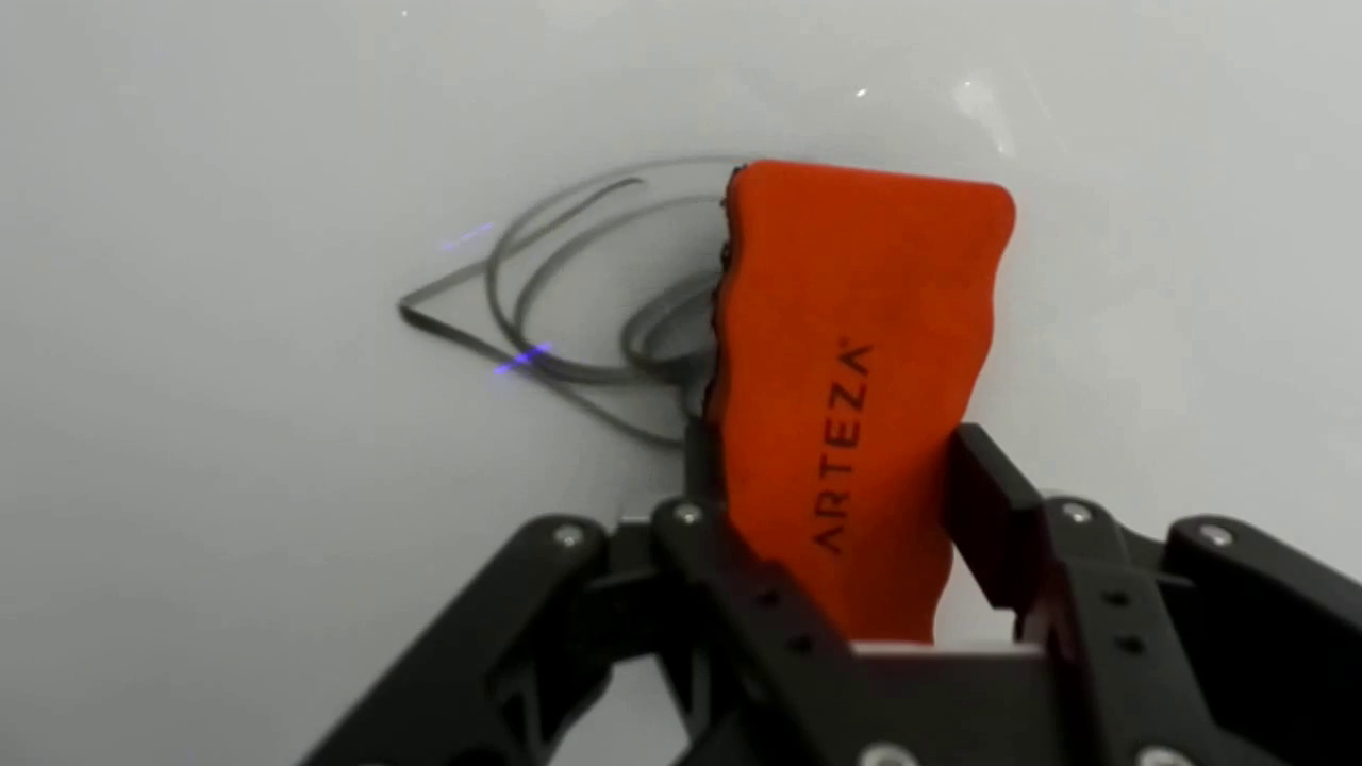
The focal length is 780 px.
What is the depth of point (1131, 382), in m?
0.199
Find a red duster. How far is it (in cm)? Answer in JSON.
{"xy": [850, 287], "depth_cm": 15.0}
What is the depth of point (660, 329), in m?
0.206
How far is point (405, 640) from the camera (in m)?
0.234
